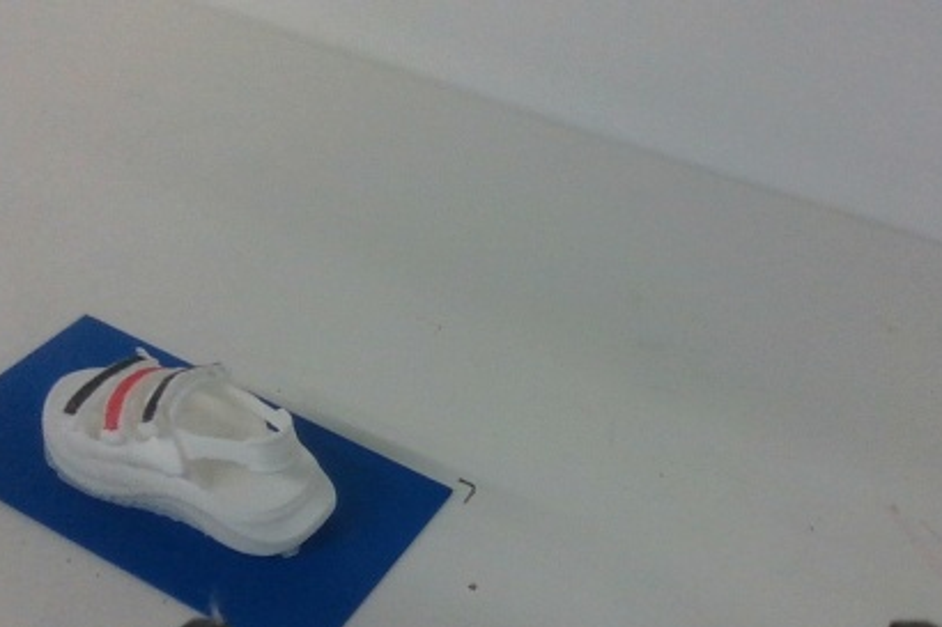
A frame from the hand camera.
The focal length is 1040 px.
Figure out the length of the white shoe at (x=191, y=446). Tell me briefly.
A ruler laid along the white shoe at (x=191, y=446) would read about 12 cm.

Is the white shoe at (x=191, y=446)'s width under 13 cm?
Yes

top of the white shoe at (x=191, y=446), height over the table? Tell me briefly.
The top of the white shoe at (x=191, y=446) is 6 cm above the table.

